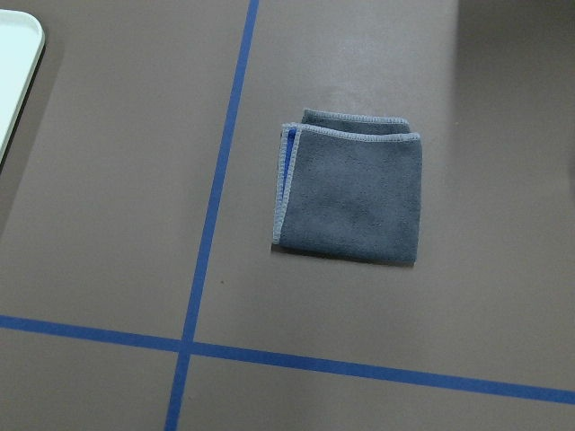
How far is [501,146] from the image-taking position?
39.1 cm

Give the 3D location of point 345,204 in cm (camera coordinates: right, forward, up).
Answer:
(5.0, 36.6, 0.9)

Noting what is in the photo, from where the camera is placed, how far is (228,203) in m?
0.38

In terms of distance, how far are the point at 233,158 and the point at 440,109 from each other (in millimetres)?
206

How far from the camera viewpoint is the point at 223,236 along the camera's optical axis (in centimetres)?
37.1

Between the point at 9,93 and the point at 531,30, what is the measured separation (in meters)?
0.54

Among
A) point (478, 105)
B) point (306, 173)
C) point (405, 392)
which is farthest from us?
point (478, 105)

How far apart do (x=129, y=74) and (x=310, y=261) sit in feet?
0.86

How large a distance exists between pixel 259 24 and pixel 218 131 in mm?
129

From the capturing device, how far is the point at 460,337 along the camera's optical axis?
0.34 metres

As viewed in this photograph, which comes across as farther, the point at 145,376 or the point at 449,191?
the point at 449,191

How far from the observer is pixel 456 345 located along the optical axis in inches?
13.46

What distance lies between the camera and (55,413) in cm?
33.2

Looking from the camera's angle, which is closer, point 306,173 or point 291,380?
point 291,380

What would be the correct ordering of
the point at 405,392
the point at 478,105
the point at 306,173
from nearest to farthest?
1. the point at 405,392
2. the point at 306,173
3. the point at 478,105

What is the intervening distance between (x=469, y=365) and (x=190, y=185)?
0.937 feet

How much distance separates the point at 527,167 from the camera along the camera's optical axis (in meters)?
0.39

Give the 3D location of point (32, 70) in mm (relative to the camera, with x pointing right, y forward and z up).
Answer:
(-258, 418, 145)

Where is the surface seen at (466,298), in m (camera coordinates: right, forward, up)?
(0.151, 0.352, -0.072)

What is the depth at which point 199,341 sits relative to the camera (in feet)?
1.14

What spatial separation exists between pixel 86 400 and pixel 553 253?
0.41m

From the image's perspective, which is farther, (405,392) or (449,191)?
(449,191)

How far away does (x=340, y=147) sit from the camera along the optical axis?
381 millimetres
